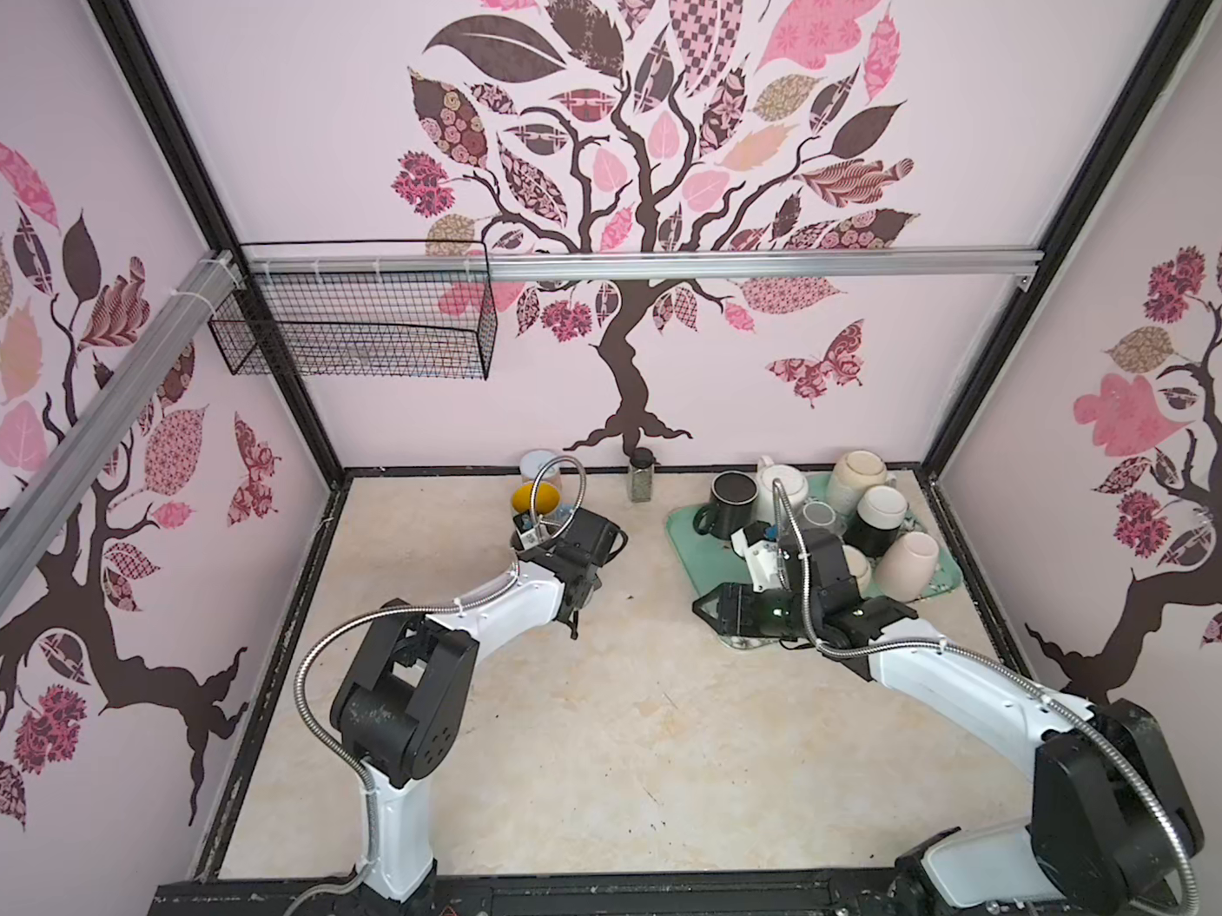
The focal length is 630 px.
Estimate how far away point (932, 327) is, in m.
1.082
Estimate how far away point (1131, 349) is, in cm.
81.6
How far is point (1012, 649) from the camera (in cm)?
104.8
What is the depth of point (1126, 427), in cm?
82.5
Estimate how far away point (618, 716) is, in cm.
91.8
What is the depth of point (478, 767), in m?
0.875
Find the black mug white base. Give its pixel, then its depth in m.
(881, 512), 1.034 m
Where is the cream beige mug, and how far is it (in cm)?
(859, 470), 110.6 cm
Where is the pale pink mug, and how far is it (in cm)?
(911, 566), 98.8 cm
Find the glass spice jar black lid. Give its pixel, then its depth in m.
(642, 460), 1.129 m
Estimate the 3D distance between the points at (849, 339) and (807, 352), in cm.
7.3
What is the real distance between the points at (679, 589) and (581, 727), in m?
0.284
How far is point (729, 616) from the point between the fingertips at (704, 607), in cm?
8.9
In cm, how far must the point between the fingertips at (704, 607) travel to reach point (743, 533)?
12.2
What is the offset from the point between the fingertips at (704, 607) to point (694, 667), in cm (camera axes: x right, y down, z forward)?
0.0, 10.5, 10.3
